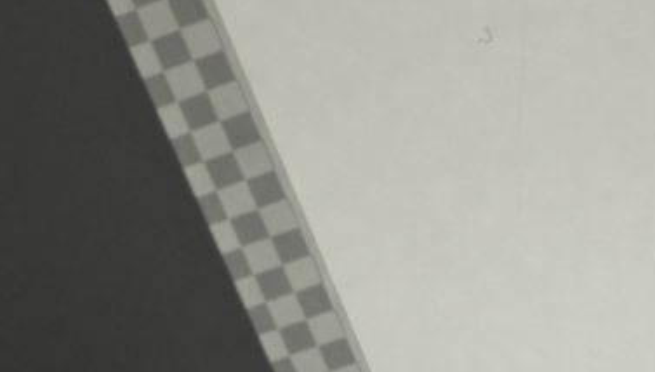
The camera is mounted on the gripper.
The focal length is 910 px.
nearer to lens (the surface at (44, 273) / the surface at (183, 325)): The surface at (44, 273)
camera depth of the surface at (195, 132): 102.0 cm
camera range to the surface at (483, 259): 14.1 cm
the surface at (150, 346) z distance from camera: 82.8 cm
the surface at (395, 131) z distance from camera: 13.8 cm
the surface at (183, 325) / the surface at (395, 131) distance: 78.9 cm
the surface at (588, 35) camera depth: 13.0 cm
dist the surface at (588, 35) to the surface at (483, 259): 3.8 cm
